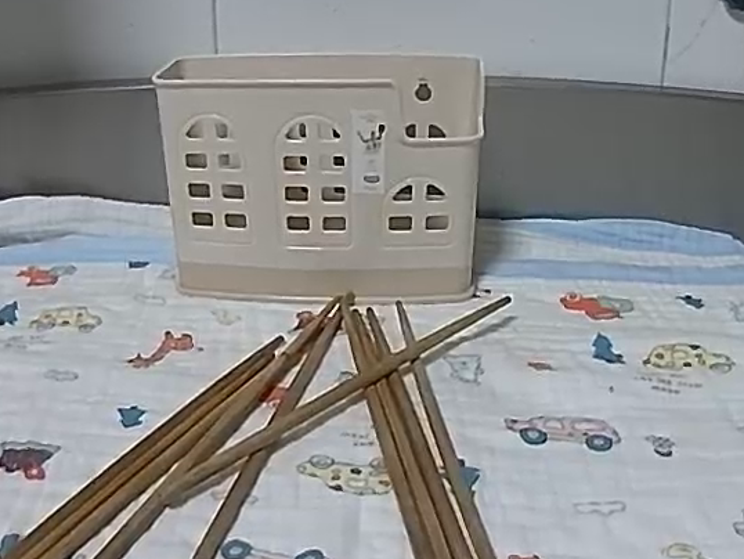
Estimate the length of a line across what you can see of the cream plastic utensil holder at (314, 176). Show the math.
True span ~ 18.8 cm
Edge pixels: (168, 178), (476, 178)
Span in the image = 476 - 168 = 308 px
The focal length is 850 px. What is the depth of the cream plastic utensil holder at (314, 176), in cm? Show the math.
Distance = focal length * true span / span in the image = 850 * 18.8 / 308 = 51.9 cm
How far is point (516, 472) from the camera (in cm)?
39.3
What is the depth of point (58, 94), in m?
0.572
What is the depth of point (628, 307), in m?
0.535
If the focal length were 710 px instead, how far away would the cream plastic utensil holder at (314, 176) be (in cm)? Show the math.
Distance = focal length * true span / span in the image = 710 * 18.8 / 308 = 43.3 cm
